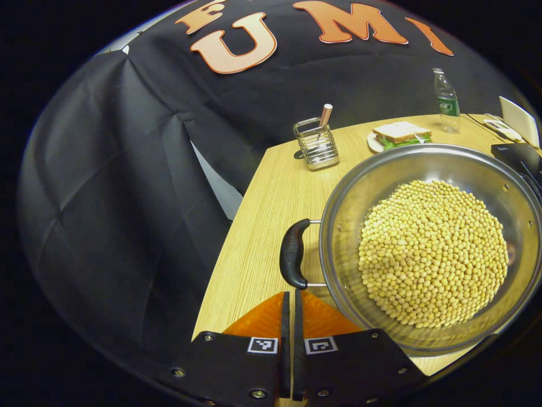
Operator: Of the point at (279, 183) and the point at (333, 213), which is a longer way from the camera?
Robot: the point at (279, 183)
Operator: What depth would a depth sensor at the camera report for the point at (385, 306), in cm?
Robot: around 10.1 cm
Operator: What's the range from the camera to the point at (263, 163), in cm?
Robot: around 49.8 cm
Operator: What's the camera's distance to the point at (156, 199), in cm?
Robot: around 54.2 cm
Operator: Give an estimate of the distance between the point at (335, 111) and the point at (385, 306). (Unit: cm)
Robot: around 69.5 cm
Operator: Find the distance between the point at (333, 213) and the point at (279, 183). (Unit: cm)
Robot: around 20.9 cm
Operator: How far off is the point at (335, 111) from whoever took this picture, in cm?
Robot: around 56.8 cm
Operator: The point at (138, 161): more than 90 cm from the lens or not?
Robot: nope
